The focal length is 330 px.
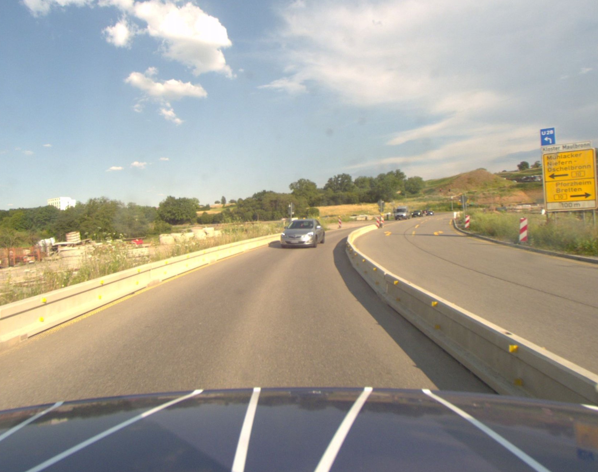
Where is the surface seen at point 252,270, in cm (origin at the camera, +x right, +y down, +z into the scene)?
(-161, 111, 1055)

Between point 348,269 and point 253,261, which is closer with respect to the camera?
point 348,269

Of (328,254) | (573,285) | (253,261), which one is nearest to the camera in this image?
(573,285)

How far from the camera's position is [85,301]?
521 cm

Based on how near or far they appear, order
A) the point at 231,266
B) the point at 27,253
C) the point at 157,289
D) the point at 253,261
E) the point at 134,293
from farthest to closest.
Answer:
the point at 27,253, the point at 253,261, the point at 231,266, the point at 157,289, the point at 134,293

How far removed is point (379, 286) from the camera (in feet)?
22.1

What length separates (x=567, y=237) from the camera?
14.2 m

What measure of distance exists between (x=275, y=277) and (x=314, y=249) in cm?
772

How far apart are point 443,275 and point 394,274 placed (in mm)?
1236

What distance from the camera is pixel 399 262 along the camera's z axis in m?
12.2

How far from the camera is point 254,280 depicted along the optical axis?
880cm

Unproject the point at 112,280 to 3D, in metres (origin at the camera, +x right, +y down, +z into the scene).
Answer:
(-4.38, 1.04, 7.17)

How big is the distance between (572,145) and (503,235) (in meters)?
5.37

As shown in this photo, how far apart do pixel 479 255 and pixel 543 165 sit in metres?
8.38

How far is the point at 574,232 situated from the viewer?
14175 mm

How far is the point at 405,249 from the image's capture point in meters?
16.5

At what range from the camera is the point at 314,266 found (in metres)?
11.0

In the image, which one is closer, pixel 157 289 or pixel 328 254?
pixel 157 289

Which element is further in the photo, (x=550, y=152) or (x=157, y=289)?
(x=550, y=152)

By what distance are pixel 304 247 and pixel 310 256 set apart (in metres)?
3.73

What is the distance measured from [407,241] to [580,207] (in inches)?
320

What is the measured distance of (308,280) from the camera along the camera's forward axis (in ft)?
28.8

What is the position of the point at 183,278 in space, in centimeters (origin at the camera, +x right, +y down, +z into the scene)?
(-338, 123, 911)
